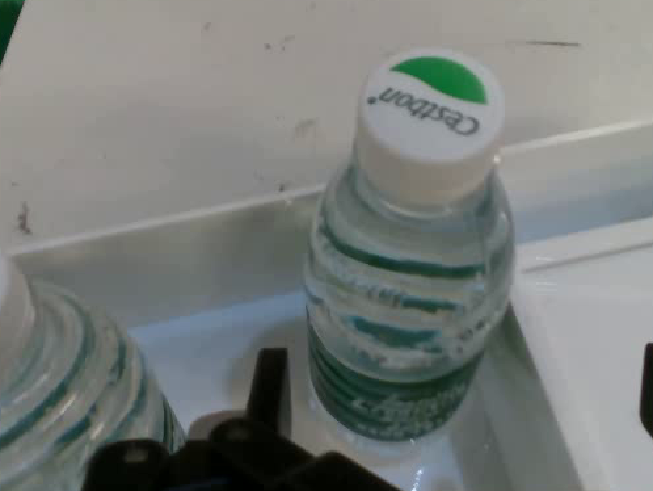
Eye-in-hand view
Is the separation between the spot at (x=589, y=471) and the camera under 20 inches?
Yes
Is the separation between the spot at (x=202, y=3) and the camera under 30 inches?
Yes
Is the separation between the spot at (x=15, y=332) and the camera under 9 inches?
Yes
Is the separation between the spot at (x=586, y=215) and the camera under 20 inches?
Yes
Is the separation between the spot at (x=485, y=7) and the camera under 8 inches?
No
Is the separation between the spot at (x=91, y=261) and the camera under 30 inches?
Yes
